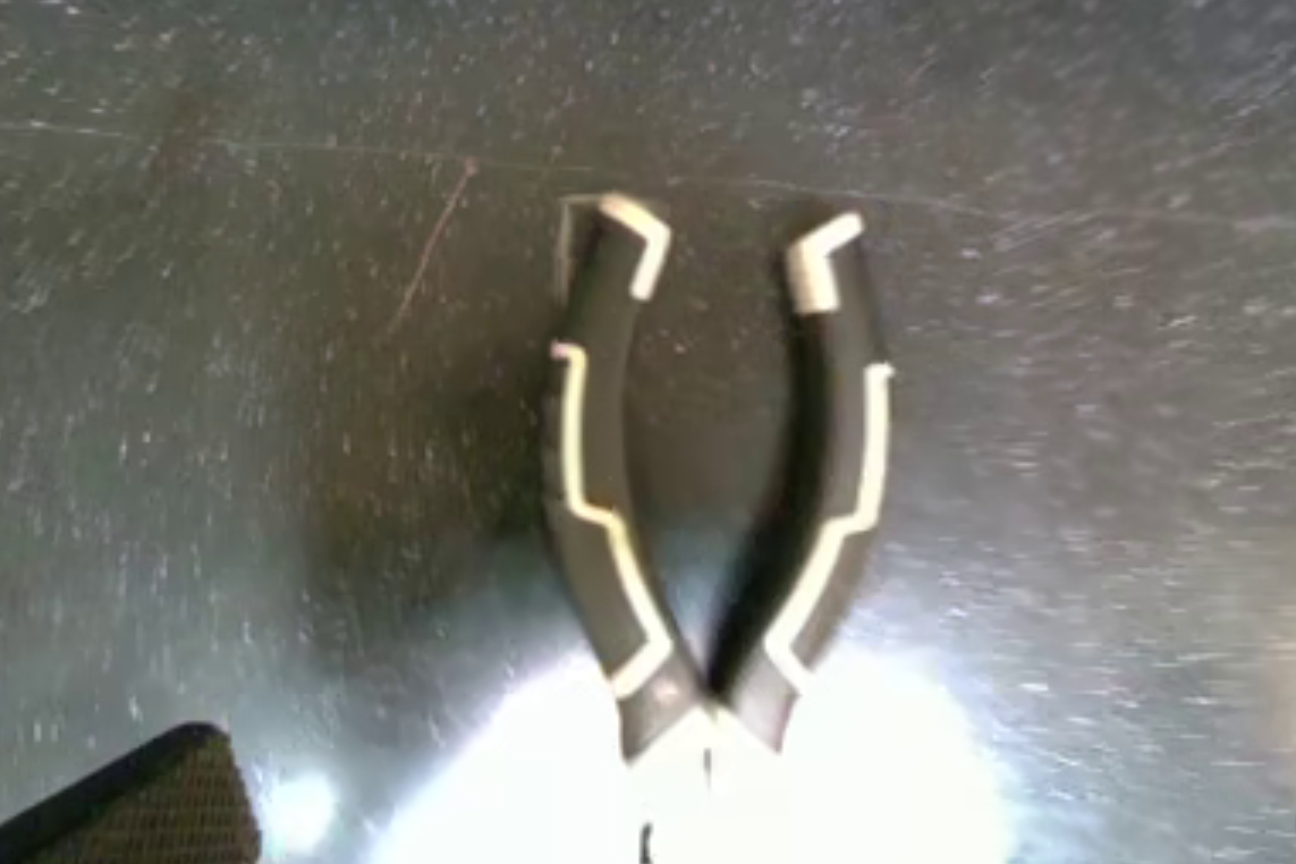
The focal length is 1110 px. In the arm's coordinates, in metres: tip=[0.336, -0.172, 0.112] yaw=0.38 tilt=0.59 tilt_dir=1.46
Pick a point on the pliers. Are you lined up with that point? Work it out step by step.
Pliers: pixel (702, 722)
Spot straight below the gripper: (633, 628)
Offset right in the picture ≈ 0.012 m
Offset up in the picture ≈ -0.018 m
Picture right, in the arm's axes = (cos(yaw), sin(yaw)) = (cos(0.38), sin(0.38)) = (0.929, 0.371)
Picture up, in the arm's axes = (-sin(yaw), cos(yaw)) = (-0.371, 0.929)
Move = offset right × picture right + offset up × picture up = 0.012 × (0.929, 0.371) + (-0.018) × (-0.371, 0.929) = (0.018, -0.012) m
Target = tip + move = (0.336, -0.172) + (0.018, -0.012) = (0.354, -0.184) m
Length of the move = √(0.018² + (-0.012)²) = 0.022 m
Lined up (within 0.02 m)? 0.022 ≥ 0.02, so no
